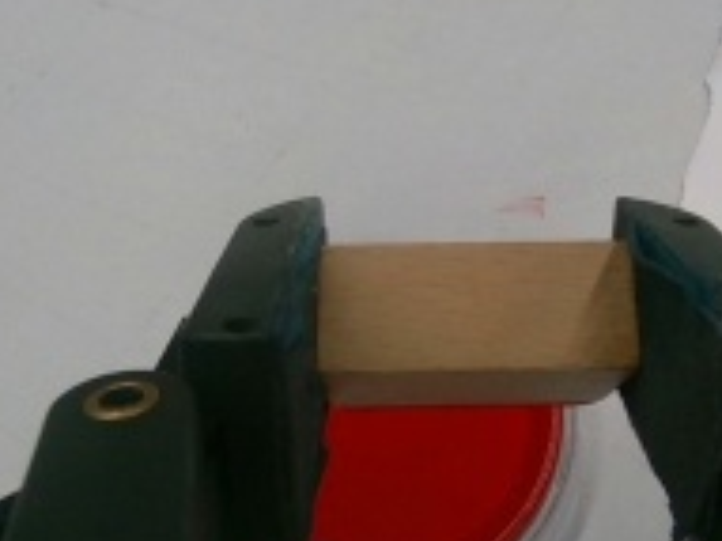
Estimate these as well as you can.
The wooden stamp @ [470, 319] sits 9 centimetres from the camera.
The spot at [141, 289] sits 21 centimetres from the camera.
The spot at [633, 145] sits 20 centimetres from the camera.
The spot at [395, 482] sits 16 centimetres from the camera.
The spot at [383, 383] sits 9 centimetres from the camera.
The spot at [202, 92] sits 23 centimetres from the camera.
